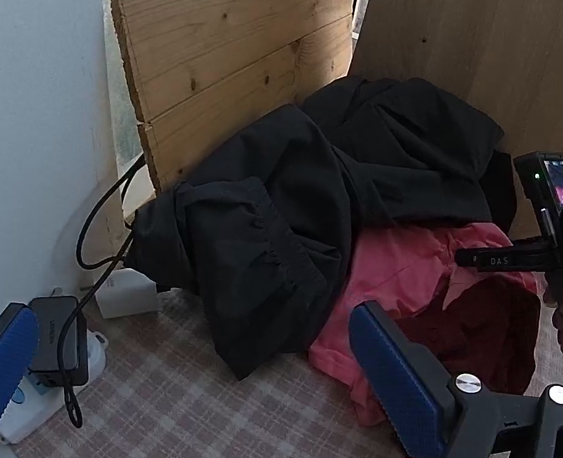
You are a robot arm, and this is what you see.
Operator: Which one is deeper in the image, the point at [217, 429] or the point at [347, 323]?
(a) the point at [347, 323]
(b) the point at [217, 429]
Robot: (a)
Operator: Would you say the black adapter at [58, 342] is behind the checked cloth at [231, 441], depth-wise, from the camera's view?
(a) No
(b) Yes
Robot: (a)
Operator: How much more depth does the point at [356, 143] have than the point at [157, 26]?
(a) 0.158 meters
(b) 0.053 meters
(c) 0.092 meters
(d) 0.273 meters
Robot: (a)
Operator: What's the camera's distance to the point at [431, 12]?
(a) 0.968 meters
(b) 0.442 meters
(c) 4.631 meters
(d) 2.117 meters
Robot: (b)
Operator: For this image, is the point at [439, 47] less than 0.22 meters away from the camera?
(a) Yes
(b) No
Robot: (b)
Operator: From where this photo was taken, how far away is the point at [336, 296]?
(a) 0.188 meters
(b) 0.354 meters
Robot: (b)
Operator: How far is the black adapter at [58, 342] away from the checked cloth at [231, 441]?
(a) 0.297 meters
(b) 0.167 meters
Robot: (b)
Operator: distance from the point at [217, 429] to the point at [431, 12]?
(a) 0.556 meters
(b) 0.289 meters
(c) 1.070 meters
Robot: (a)
